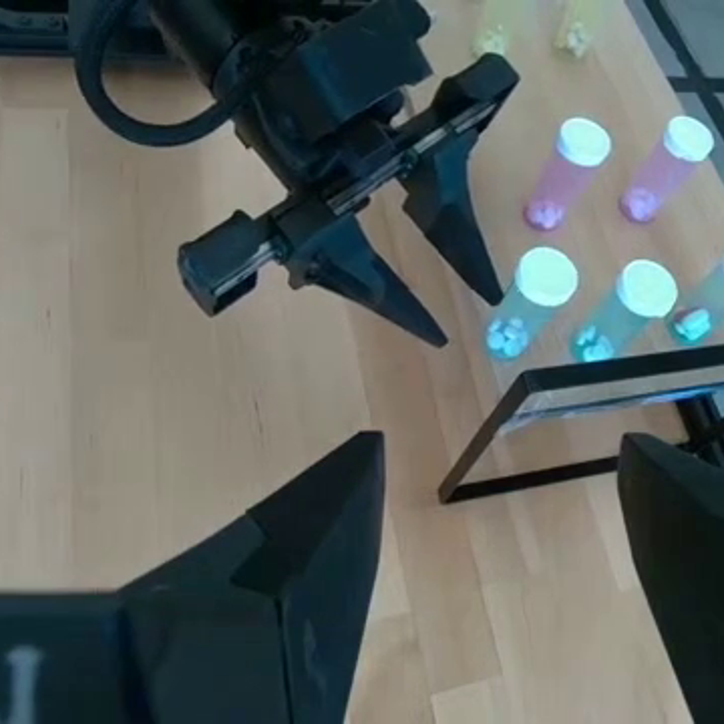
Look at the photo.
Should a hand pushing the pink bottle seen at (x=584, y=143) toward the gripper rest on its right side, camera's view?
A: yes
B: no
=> A
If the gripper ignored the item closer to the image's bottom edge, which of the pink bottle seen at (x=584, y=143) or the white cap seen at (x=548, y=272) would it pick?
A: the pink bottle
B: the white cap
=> A
